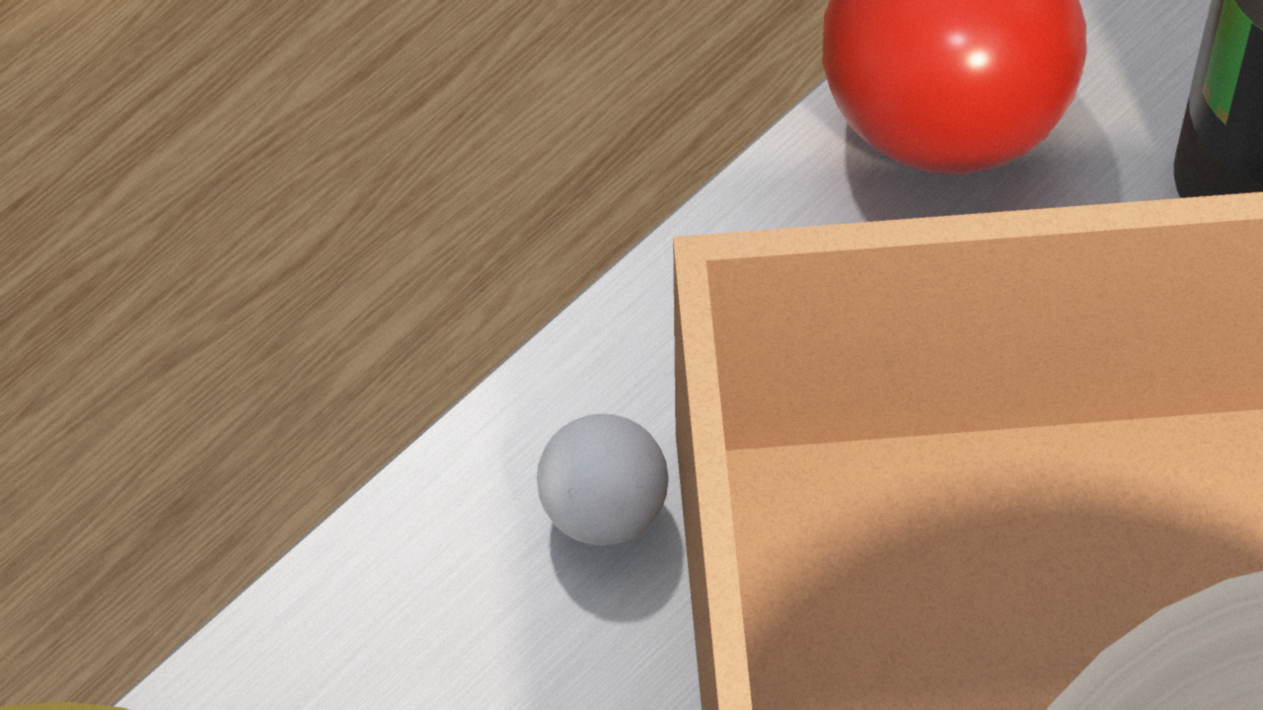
In the real world, how wide is the ball at (602, 479)? Tell me briefly.
About 3.9 cm, judging by the image.

camera to the ball at (602, 479) distance pls
Tell me briefly.
99.8 cm from the camera.

